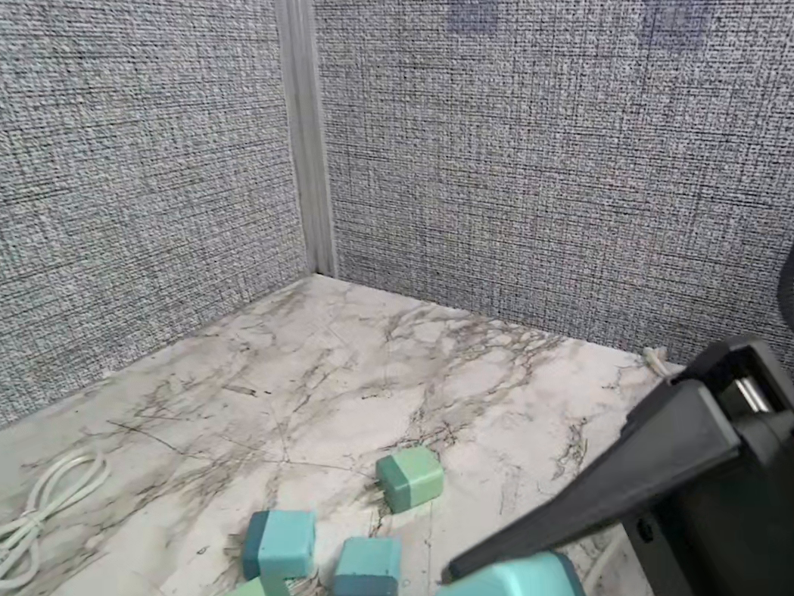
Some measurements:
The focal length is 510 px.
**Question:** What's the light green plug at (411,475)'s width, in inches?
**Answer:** ~1.9 in.

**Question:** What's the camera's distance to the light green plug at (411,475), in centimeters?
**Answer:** ~40.5 cm.

